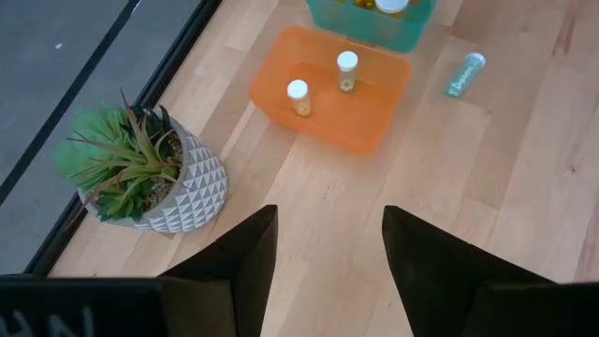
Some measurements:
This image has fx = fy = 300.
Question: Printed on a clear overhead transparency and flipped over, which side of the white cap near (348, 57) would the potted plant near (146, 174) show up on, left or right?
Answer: right

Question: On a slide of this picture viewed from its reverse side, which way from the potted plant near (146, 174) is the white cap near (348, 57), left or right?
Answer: left

